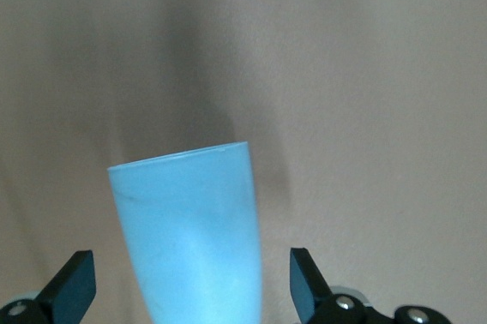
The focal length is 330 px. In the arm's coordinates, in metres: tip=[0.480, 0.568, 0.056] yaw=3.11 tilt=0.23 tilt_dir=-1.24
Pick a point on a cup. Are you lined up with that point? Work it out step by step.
Cup: pixel (190, 243)
Where the gripper would land: (192, 254)
Error right in the image ~ 0.000 m
Error up in the image ~ 0.006 m
Image right, in the arm's axes = (cos(yaw), sin(yaw)) = (cos(3.11), sin(3.11)) = (-1.000, 0.032)
Image up, in the arm's axes = (-sin(yaw), cos(yaw)) = (-0.032, -1.000)
Move = error right * image right + error up * image up = 0.000 * (-1.000, 0.032) + 0.006 * (-0.032, -1.000) = (0.000, -0.006) m
Target = tip + move = (0.480, 0.568) + (0.000, -0.006) = (0.480, 0.562) m
Length of the move = sqrt(0.000**2 + (-0.006)**2) = 0.006 m
Lined up (within 0.02 m)? 0.006 < 0.02, so yes
